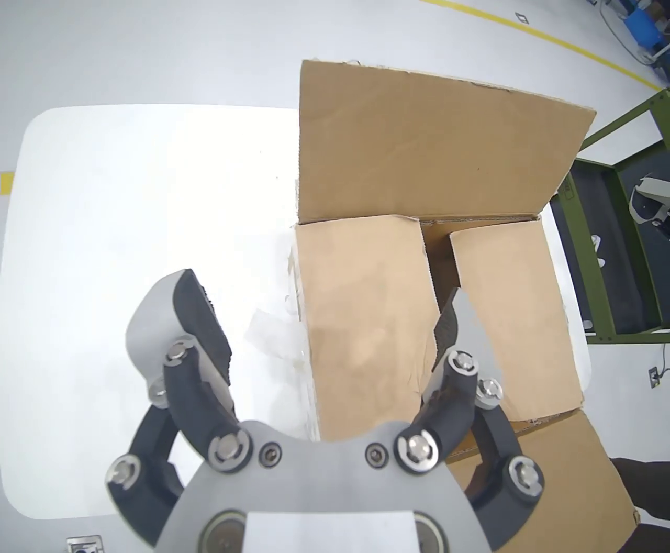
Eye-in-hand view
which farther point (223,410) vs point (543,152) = point (543,152)
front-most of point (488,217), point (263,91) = point (488,217)
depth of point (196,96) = 108.1 centimeters
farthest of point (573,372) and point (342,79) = point (573,372)
